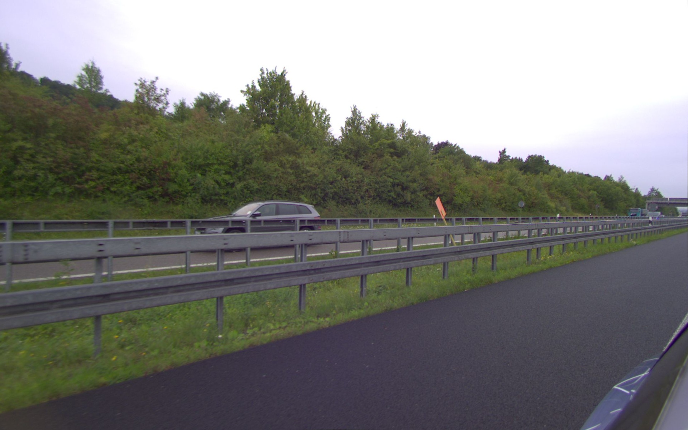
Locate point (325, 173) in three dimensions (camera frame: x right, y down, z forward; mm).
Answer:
(-1025, -2750, 27285)

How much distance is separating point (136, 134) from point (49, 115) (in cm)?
371

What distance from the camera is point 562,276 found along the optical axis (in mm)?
8339

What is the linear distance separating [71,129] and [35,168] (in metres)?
2.55

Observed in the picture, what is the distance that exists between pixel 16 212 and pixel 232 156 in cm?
1119

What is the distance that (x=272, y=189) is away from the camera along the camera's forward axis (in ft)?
80.1

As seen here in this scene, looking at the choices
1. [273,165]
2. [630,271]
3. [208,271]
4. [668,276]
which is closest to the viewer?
[208,271]

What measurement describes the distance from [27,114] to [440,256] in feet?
63.5

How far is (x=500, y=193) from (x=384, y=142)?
22.0m

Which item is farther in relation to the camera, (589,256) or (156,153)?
(156,153)

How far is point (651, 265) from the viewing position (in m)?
10.1

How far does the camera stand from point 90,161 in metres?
18.0

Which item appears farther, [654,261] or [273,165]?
[273,165]

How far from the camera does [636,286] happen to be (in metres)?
7.26

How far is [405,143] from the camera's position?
121 feet

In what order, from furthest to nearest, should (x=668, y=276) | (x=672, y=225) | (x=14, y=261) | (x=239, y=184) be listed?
(x=672, y=225) → (x=239, y=184) → (x=668, y=276) → (x=14, y=261)

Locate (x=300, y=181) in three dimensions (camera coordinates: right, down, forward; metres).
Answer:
(-2.88, -2.07, 26.31)

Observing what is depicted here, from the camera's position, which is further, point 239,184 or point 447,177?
point 447,177

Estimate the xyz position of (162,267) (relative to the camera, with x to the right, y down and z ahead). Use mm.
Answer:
(-4047, 1247, 8133)

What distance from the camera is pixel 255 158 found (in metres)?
23.4

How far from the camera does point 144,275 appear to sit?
22.3 feet

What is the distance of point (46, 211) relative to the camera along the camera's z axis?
1610 centimetres

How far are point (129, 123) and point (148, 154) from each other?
8.94 feet
